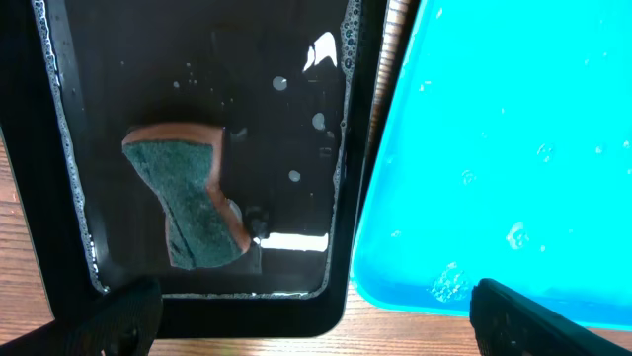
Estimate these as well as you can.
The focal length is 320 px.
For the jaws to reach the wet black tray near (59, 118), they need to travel 154 mm left, 21 mm up and 115 mm forward.
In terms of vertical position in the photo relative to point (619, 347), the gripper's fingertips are further up.
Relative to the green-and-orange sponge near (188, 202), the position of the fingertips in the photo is lower.
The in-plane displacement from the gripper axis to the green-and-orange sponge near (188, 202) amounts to 80 mm left and 28 mm down.
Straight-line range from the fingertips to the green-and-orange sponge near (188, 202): 132 mm.
